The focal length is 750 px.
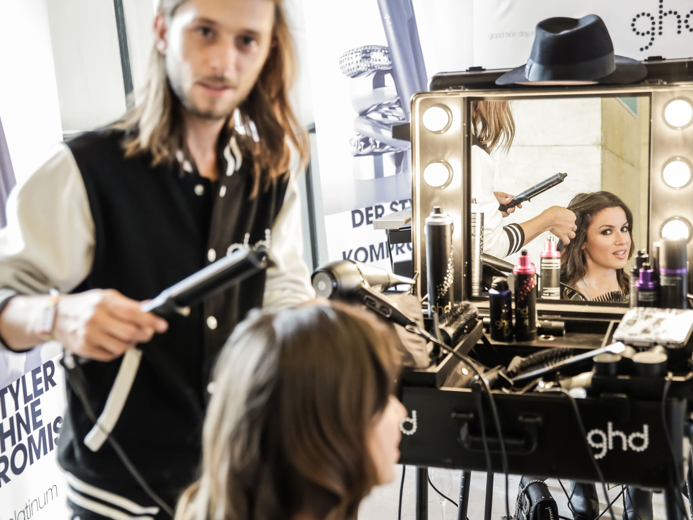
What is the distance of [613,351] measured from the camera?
1.09m

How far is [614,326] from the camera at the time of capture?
138 centimetres

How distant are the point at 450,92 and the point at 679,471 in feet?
2.68

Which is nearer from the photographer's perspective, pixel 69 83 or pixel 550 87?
pixel 550 87

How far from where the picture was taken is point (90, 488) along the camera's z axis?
3.09ft

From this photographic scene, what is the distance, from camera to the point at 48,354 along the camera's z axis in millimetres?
1971

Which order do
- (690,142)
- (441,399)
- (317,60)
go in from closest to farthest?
(441,399), (690,142), (317,60)

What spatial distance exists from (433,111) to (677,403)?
75cm

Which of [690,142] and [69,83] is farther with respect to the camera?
[69,83]

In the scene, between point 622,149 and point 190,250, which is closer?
point 190,250

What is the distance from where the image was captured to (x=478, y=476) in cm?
264

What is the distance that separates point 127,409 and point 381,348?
0.37 metres

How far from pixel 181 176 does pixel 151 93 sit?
0.37 ft

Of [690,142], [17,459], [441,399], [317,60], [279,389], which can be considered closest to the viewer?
[279,389]

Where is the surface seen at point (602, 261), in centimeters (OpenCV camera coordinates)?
(50, 0, 146)

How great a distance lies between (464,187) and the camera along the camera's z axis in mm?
1534

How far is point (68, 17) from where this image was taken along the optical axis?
240cm

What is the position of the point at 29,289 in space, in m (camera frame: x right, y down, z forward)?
(-0.38, 0.03, 0.88)

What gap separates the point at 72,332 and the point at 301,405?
0.87 ft

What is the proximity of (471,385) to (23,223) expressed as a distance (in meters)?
0.67

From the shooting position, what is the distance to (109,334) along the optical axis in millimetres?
777

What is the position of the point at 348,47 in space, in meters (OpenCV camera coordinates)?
(0.01, -0.87, 3.05)

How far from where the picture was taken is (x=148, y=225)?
37.5 inches
